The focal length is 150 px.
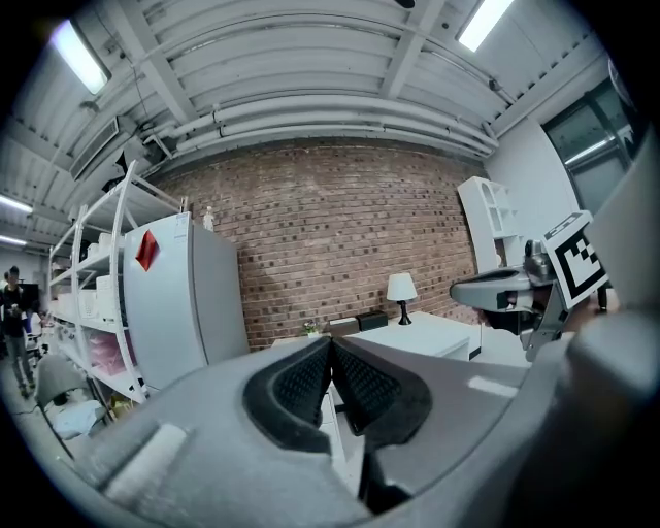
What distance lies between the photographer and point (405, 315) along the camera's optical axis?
3.360 feet

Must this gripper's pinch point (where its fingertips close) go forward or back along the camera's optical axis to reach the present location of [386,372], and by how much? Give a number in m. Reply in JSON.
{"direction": "back", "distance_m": 0.056}

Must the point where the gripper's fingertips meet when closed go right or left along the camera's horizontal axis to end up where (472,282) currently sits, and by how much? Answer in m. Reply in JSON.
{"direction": "right", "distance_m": 0.172}

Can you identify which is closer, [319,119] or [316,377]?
[316,377]

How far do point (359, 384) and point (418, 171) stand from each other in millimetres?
1927

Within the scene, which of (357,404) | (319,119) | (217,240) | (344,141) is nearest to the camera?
(357,404)

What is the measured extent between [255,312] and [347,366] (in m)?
1.205

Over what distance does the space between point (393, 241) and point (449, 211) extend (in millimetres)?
835

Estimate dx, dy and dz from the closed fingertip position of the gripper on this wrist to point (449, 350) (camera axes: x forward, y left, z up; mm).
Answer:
(477, -574, -375)

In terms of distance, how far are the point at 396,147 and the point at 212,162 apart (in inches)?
75.61

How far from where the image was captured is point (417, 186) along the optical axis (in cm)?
137.1

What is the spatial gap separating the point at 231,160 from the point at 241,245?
2.913ft

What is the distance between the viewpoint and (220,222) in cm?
112.6

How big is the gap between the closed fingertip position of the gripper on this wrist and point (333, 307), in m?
1.088

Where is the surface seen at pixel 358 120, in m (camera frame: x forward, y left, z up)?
(1.159, -0.275, 1.353)

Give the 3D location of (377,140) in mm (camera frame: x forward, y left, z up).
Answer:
(1386, -523, 1313)

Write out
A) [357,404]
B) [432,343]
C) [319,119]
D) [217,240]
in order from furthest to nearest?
[319,119] > [217,240] > [432,343] > [357,404]

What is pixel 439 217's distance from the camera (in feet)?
4.476

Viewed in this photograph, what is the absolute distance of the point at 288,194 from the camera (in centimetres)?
120.9

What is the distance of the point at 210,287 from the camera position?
2.221ft

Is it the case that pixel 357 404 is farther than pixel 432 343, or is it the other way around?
pixel 432 343

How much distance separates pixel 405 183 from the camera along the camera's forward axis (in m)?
1.356

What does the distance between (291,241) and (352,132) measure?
1.319 meters

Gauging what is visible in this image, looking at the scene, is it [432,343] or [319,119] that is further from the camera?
[319,119]

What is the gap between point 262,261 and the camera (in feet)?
3.724

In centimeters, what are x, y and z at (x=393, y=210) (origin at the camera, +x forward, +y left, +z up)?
(130.1, -57.4, 46.3)

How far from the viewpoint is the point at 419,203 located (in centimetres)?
134.8
